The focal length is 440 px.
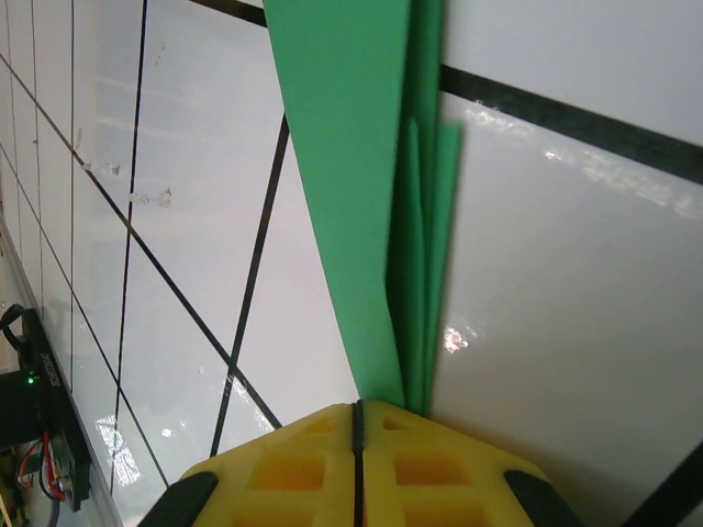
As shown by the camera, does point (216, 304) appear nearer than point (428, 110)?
No

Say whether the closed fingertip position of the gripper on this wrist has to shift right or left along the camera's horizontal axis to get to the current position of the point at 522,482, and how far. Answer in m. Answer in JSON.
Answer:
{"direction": "right", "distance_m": 0.022}

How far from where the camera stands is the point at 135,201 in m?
0.189

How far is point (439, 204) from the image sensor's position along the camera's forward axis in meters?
0.077

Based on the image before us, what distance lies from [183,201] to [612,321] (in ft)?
0.453

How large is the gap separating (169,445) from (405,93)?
18.6 cm

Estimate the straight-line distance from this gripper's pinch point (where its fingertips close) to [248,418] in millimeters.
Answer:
58

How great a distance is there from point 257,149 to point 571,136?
0.081 m

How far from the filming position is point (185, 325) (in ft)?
0.545

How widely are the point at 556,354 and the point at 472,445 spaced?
0.78 inches

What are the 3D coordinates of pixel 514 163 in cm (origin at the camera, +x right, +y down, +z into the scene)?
(2.5, -1.6, 6.7)

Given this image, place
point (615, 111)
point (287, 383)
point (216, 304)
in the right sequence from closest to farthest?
point (615, 111), point (287, 383), point (216, 304)

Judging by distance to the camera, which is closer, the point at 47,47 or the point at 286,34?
the point at 286,34

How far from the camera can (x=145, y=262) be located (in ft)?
0.619

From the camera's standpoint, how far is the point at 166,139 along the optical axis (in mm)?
159

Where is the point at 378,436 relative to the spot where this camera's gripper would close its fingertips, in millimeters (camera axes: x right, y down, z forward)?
(3, -6, -19)

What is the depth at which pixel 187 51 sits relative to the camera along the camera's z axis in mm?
140

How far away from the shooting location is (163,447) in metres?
0.202

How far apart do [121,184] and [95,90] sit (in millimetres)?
55

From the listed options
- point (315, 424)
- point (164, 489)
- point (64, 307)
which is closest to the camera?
point (315, 424)

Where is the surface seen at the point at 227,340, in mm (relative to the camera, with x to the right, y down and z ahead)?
(-40, 24, 142)

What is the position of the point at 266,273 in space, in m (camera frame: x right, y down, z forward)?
(-0.024, 0.002, 0.121)

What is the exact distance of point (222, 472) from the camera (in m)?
0.064

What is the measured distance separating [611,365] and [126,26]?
20.3 cm

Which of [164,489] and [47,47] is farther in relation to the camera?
[47,47]

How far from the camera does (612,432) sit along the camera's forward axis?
0.062m

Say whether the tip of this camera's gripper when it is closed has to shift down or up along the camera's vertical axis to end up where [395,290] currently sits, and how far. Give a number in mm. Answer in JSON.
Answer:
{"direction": "up", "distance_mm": 30}
